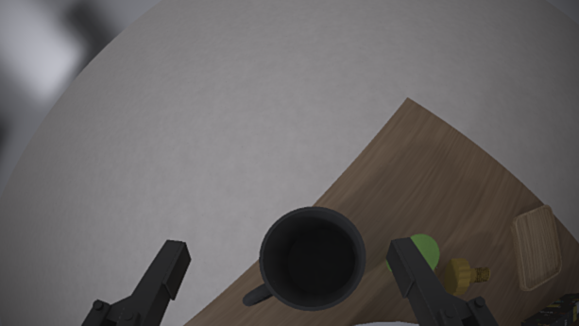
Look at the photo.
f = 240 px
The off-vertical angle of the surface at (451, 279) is 0 deg.
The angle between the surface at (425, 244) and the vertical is 90 deg.
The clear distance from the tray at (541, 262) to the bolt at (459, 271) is 5.9 cm.
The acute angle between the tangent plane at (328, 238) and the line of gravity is 90 deg.
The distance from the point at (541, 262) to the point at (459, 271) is 15.5 cm.
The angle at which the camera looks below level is 62 deg.
